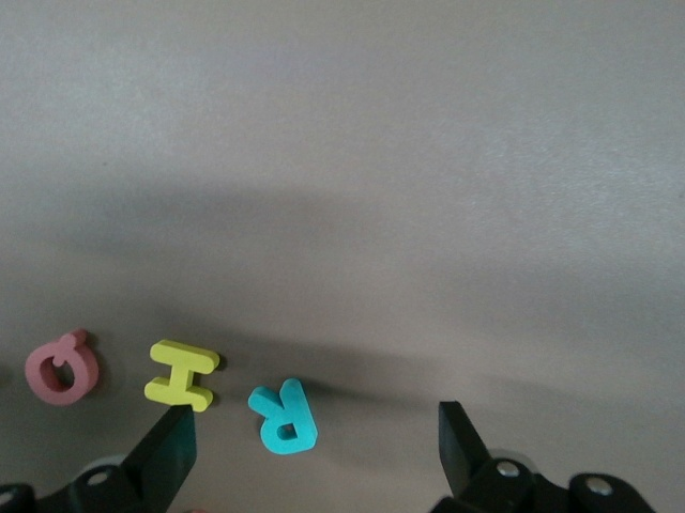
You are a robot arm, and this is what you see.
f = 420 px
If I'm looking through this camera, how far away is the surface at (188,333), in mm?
200 mm
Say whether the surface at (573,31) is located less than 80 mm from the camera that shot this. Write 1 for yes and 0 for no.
0
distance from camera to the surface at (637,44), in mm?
171 mm
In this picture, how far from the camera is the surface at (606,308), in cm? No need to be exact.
19 cm
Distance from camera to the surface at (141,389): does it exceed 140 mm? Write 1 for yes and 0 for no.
1
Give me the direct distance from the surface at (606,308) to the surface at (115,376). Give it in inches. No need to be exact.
9 in
